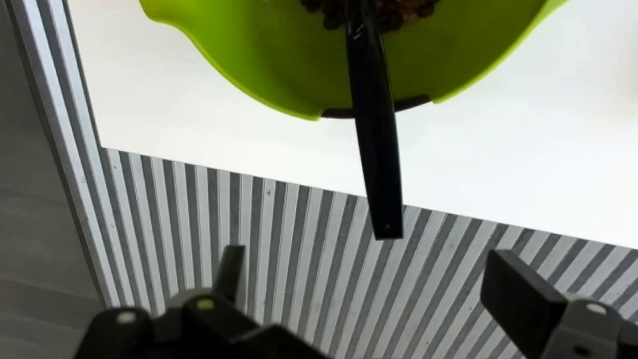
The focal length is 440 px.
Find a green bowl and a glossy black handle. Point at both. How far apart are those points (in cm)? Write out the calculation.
Green bowl: at (264, 41), depth ≈ 27.1 cm
Glossy black handle: at (369, 77), depth ≈ 22.3 cm
Gap in the image plane ≈ 6.7 cm
Depth gap = 27.1 − 22.3 = 4.8 cm
Distance = √(gap in the image plane² + depth gap²) = √(6.7² + 4.8²) = 8.2 cm
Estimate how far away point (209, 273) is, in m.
0.513
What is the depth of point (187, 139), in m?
0.387
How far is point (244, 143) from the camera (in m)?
0.379
